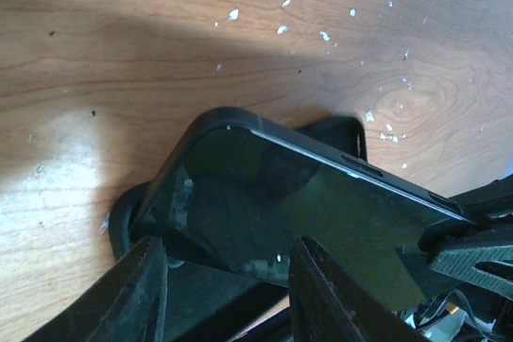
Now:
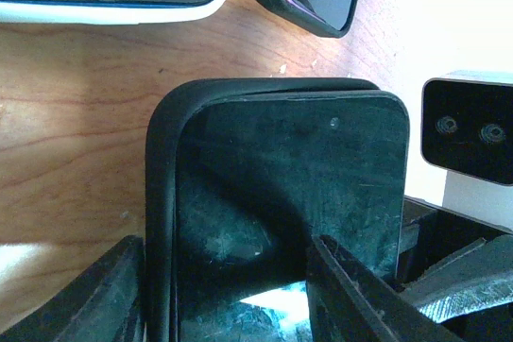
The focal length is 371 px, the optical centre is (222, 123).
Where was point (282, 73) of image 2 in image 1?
[233, 19]
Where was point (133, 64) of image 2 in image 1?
[14, 31]
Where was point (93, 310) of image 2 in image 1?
on the gripper
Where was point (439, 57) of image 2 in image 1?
out of view
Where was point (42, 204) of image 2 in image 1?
out of view
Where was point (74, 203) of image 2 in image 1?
out of view
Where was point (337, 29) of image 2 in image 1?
out of view
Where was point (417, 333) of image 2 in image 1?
on the gripper
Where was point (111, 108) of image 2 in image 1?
out of view
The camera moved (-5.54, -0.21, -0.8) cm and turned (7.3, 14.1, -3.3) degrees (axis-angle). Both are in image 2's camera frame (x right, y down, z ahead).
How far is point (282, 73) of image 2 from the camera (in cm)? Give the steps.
In image 1: (233, 19)
Lens distortion: small
Corrected for the turn = (233, 19) rotated by (-7.3, -14.1, 3.3) degrees = (146, 65)
Disparity in x = 146 − 282 = -136 px
Pixels from centre = 146 − 222 = -76 px
Depth = (focal length × move right − pixels from centre × move ahead) / disparity = (371 × (-5.54) − (-76) × (-0.8)) / (-136) = (-2055.34 − 60.8) / (-136) = -2116.14 / (-136) = 15.6 cm
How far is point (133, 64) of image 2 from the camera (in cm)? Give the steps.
In image 1: (14, 31)
Lens distortion: small
Corrected for the turn = (14, 31) rotated by (-7.3, -14.1, 3.3) degrees = (-114, 51)
Disparity in x = -114 − 133 = -247 px
Pixels from centre = -114 − 222 = -336 px
Depth = (focal length × move right − pixels from centre × move ahead) / disparity = (371 × (-5.54) − (-336) × (-0.8)) / (-247) = (-2055.34 − 268.8) / (-247) = -2324.14 / (-247) = 9.4 cm
